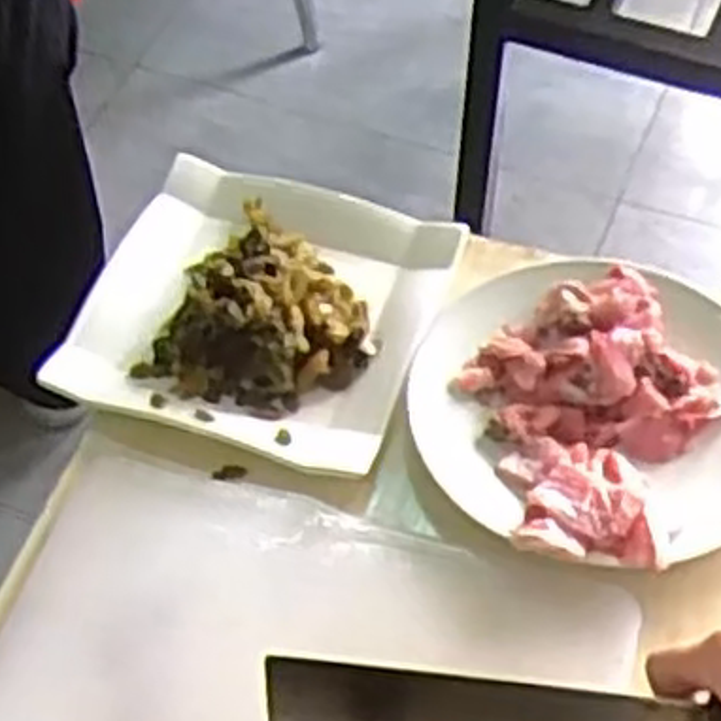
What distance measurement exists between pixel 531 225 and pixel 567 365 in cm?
126.0

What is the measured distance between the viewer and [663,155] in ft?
6.710

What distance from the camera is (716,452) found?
2.396 ft

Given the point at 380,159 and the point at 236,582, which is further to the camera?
the point at 380,159

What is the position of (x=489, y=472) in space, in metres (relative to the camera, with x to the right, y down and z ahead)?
(0.071, 0.062, 0.716)

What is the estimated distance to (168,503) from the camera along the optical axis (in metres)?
0.703

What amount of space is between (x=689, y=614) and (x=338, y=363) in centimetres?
24.3

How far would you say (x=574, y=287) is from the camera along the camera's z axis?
0.774 metres

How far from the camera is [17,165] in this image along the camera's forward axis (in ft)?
4.347

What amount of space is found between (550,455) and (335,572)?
0.444 feet

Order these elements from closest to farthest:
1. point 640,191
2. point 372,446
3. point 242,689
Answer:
point 242,689 < point 372,446 < point 640,191

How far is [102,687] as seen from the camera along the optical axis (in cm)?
64.3

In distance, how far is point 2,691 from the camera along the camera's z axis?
25.50 inches

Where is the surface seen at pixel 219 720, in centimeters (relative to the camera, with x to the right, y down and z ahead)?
(-7.0, 17.8, 63.3)

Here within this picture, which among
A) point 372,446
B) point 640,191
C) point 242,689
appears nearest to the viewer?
point 242,689

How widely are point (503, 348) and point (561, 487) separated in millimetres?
106

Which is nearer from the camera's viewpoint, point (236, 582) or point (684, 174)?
point (236, 582)

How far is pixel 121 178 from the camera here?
2098 mm

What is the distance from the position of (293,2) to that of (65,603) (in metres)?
1.663

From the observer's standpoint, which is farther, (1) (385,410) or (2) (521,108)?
(2) (521,108)

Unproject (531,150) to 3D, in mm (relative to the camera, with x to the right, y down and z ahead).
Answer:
(260, -320, 2007)

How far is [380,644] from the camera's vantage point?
0.664m

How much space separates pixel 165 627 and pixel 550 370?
0.862 ft
